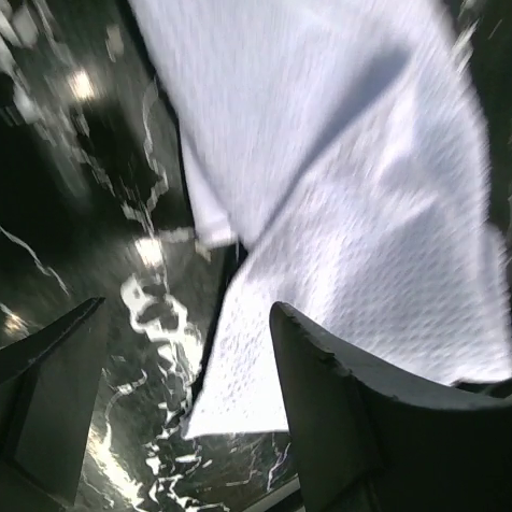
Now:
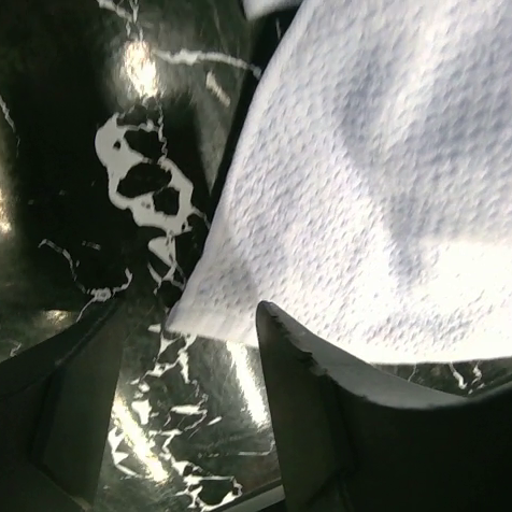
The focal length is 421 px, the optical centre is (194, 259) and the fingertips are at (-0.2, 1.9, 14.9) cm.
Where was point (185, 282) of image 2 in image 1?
[184, 371]
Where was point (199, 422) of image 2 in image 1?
[196, 466]
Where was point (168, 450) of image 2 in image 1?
[173, 490]
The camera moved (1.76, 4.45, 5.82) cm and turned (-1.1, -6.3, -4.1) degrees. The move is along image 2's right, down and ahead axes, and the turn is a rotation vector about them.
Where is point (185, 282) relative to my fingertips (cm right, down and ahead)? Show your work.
In image 1: (184, 371)
Lens distortion: small
Corrected for the turn = (184, 371) rotated by (1.1, 6.3, 4.1) degrees = (223, 363)
Parallax in y = 363 - 282 = 81 px
Pixels from centre = 363 - 259 = 104 px
Depth = (focal length × move down - pixels from centre × move ahead) / parallax = (421 × 4.45 - 104 × 5.82) / 81 = (1873.45 - 605.28) / 81 = 1268.17 / 81 = 15.7 cm
Right of the camera = (x - centre x) × depth / focal length = (185 - 194) × 15.7 / 421 = -0.3 cm
Down from the camera = (y - centre y) × depth / focal length = (282 - 259) × 15.7 / 421 = 0.9 cm
From the fingertips = (right, down, depth) - fingertips = (-0.3, 0.9, 15.7) - (-0.2, 1.9, 14.9) = (-0.1, -1.0, 0.8) cm
Between the fingers? maybe
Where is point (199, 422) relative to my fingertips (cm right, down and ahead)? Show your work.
In image 1: (196, 466)
Lens distortion: small
Corrected for the turn = (196, 466) rotated by (1.1, 6.3, 4.1) degrees = (228, 458)
Parallax in y = 458 - 422 = 36 px
Pixels from centre = 458 - 259 = 199 px
Depth = (focal length × move down - pixels from centre × move ahead) / parallax = (421 × 4.45 - 199 × 5.82) / 36 = (1873.45 - 1158.18) / 36 = 715.27 / 36 = 19.9 cm
Right of the camera = (x - centre x) × depth / focal length = (199 - 194) × 19.9 / 421 = 0.2 cm
Down from the camera = (y - centre y) × depth / focal length = (422 - 259) × 19.9 / 421 = 7.7 cm
From the fingertips = (right, down, depth) - fingertips = (0.2, 7.7, 19.9) - (-0.2, 1.9, 14.9) = (0.4, 5.8, 5.0) cm
Between the fingers? no
